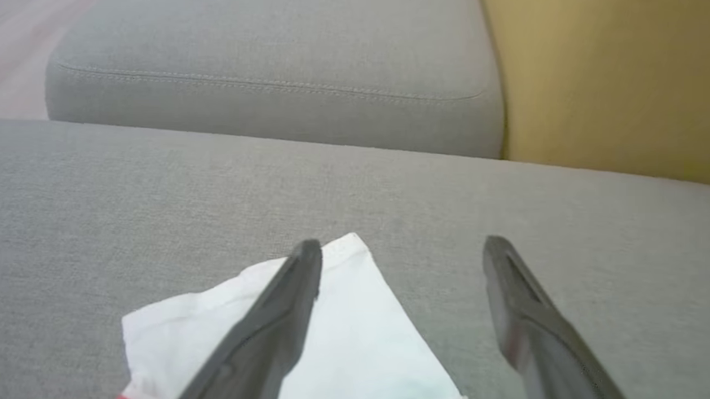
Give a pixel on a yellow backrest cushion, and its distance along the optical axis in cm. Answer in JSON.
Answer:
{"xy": [650, 15], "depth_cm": 31.8}

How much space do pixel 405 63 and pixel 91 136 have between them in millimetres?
311

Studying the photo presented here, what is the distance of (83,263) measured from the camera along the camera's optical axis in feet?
0.775

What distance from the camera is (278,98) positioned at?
1.514ft

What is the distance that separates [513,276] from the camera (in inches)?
3.44

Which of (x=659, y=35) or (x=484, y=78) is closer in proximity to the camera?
(x=659, y=35)

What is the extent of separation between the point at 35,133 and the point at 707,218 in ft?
1.727

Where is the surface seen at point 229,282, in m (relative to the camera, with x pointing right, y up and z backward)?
(-0.066, -0.044, -0.218)

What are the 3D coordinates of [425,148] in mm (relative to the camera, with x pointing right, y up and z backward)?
(84, 60, -473)

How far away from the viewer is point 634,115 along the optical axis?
37.7cm

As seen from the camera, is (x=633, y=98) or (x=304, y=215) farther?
(x=633, y=98)

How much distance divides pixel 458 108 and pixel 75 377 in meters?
0.414

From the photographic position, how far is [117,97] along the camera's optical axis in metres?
0.476

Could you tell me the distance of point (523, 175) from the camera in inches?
11.96

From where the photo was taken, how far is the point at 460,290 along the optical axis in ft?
0.729

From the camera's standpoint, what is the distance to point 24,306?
0.217 meters

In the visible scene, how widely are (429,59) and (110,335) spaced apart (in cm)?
40.9
